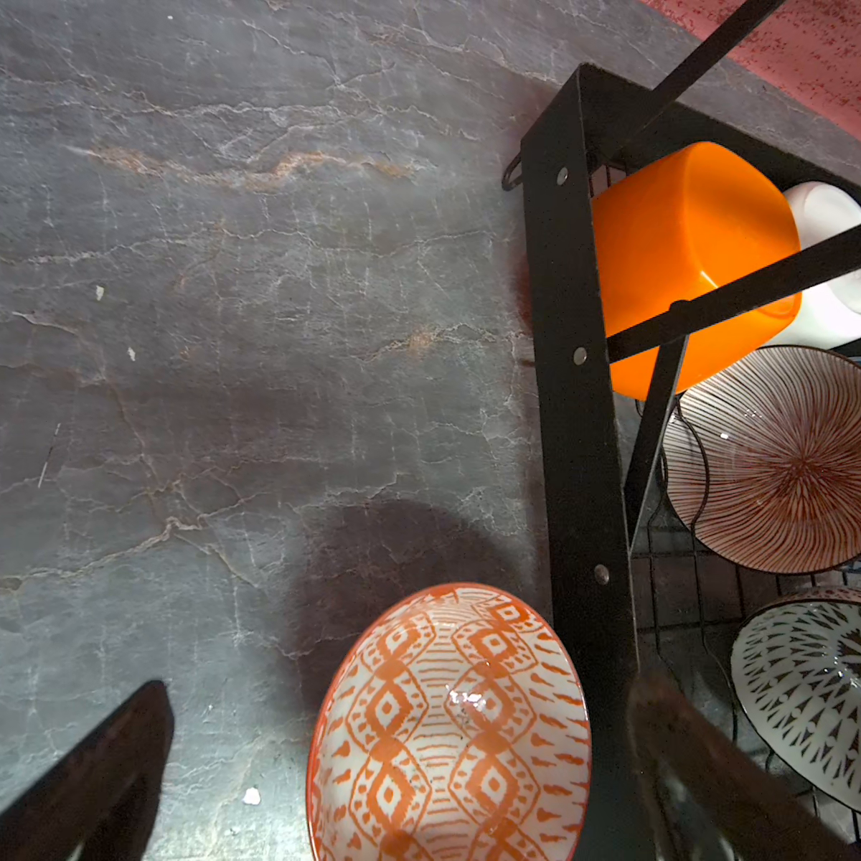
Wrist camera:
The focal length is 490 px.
Q: To push the dish rack at (652, 602) off the farther of the photo's left and right edges, which side of it do I poke, right or left?
[A] right
[B] left
A: A
Q: In a selfie-style mirrored version of this photo, is the white bowl at (844, 309) on the left side?
[A] yes
[B] no
A: A
Q: Would the part of the white bowl at (844, 309) be in the half of this photo touching the neighbouring image if the neighbour went on the right?
[A] yes
[B] no
A: A
Q: If the robot was trying to centre the dish rack at (652, 602), did its aim overshoot to the left?
[A] yes
[B] no
A: A
